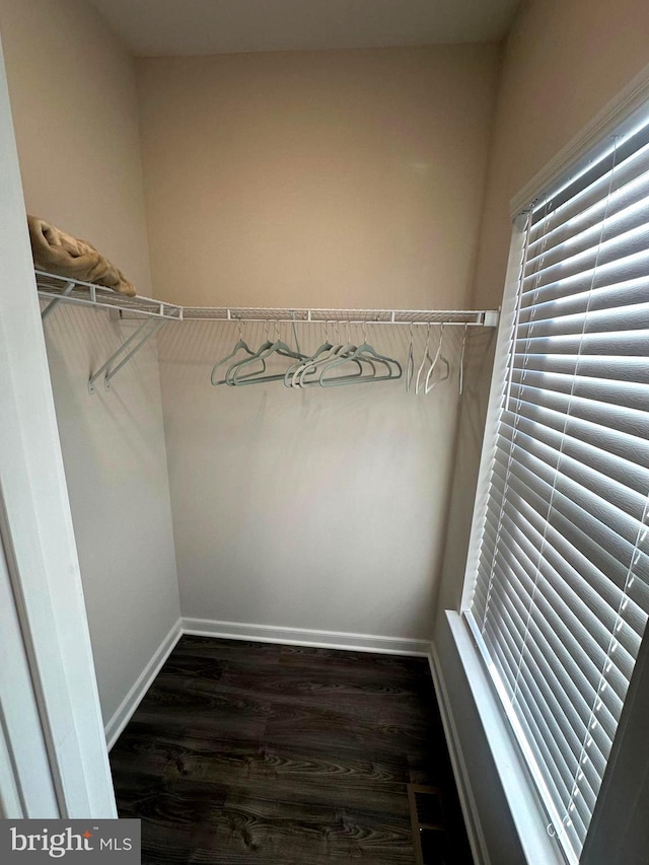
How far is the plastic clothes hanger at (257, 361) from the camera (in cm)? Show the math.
Edges: (219, 362), (311, 362)
Real size ≈ 37.9 cm
Apparent size = 311 - 219 = 92 px
Focal length ≈ 340 px
Distance from the camera = focal length · real size / apparent size = 340 · 37.9 / 92 = 140.1 cm
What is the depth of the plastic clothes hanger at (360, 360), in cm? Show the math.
Edges: (319, 376), (402, 369)
Real size ≈ 34.3 cm
Apparent size = √((402 - 319)² + (376 - 369)²) = 83 px
Distance from the camera = focal length · real size / apparent size = 340 · 34.3 / 83 = 140.5 cm
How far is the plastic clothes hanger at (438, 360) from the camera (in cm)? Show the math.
Edges: (443, 327), (423, 389)
Real size ≈ 29.7 cm
Apparent size = √((443 - 423)² + (389 - 327)²) = 65 px
Distance from the camera = focal length · real size / apparent size = 340 · 29.7 / 65 = 155.4 cm
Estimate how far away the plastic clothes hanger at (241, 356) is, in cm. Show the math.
Edges: (210, 376), (266, 376)
Real size ≈ 23.9 cm
Apparent size = 266 - 210 = 56 px
Distance from the camera = focal length · real size / apparent size = 340 · 23.9 / 56 = 145.1 cm
